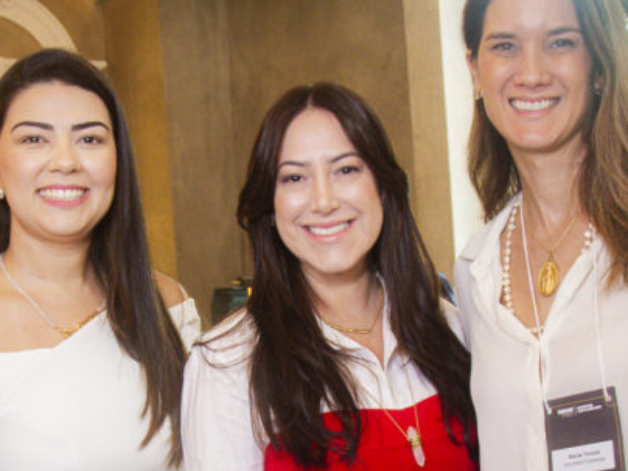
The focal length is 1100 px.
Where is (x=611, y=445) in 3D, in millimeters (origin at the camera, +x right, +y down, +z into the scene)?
(372, 266, 1414)

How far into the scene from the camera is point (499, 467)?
1506 mm

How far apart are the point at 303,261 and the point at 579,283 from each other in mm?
403

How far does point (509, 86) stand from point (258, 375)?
536 millimetres

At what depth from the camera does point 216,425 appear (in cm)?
149

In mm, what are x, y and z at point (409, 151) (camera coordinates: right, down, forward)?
(650, -574, 7843)

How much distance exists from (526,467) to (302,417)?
0.30 metres

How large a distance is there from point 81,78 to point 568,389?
852 millimetres

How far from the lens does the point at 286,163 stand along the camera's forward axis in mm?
1613

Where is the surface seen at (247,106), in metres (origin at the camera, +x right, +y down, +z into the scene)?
(-0.59, -1.11, 9.65)

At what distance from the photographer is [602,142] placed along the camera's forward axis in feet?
5.16

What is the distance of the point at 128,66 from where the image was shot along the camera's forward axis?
1002cm

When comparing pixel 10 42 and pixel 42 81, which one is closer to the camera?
pixel 42 81

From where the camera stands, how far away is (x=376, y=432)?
5.01ft

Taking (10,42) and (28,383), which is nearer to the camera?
(28,383)

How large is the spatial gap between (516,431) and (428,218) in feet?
20.2

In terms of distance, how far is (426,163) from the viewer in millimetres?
7656

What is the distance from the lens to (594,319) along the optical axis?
1489 millimetres

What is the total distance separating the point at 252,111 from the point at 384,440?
816 centimetres

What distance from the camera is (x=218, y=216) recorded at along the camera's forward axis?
974 centimetres
